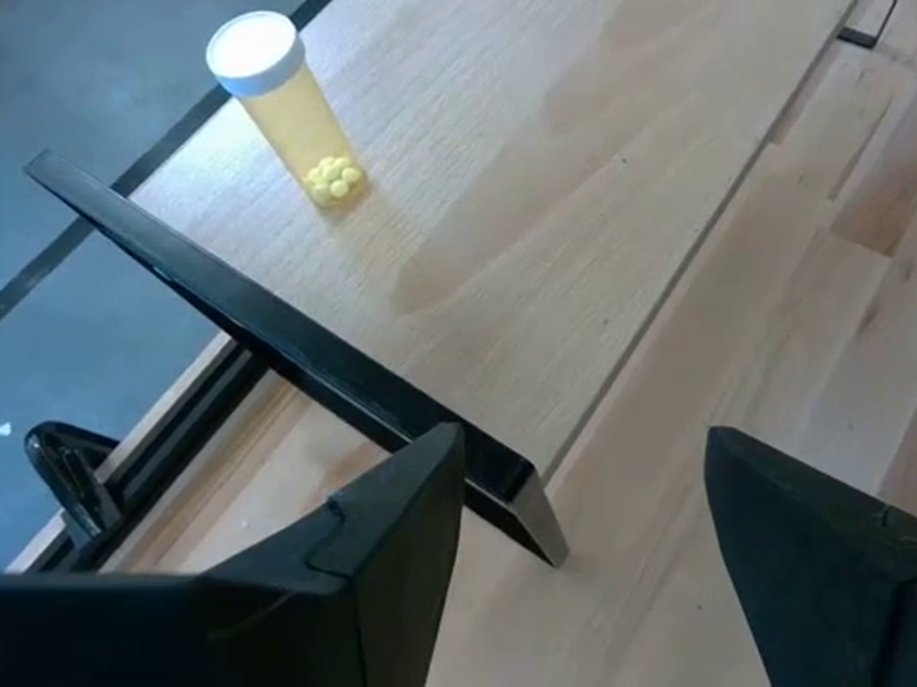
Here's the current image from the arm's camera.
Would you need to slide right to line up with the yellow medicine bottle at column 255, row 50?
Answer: No
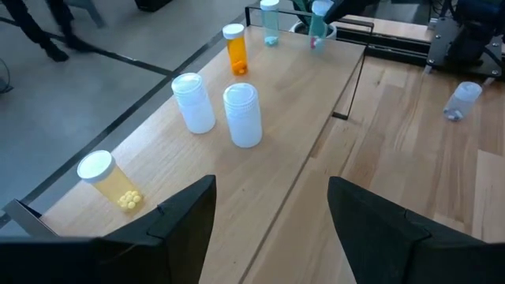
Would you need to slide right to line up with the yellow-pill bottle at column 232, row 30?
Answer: No
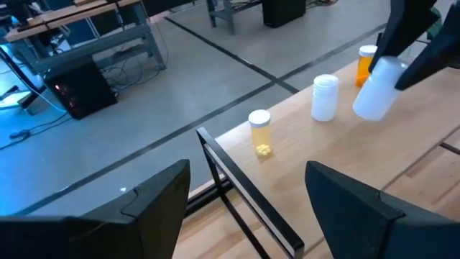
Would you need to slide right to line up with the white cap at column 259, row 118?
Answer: Yes
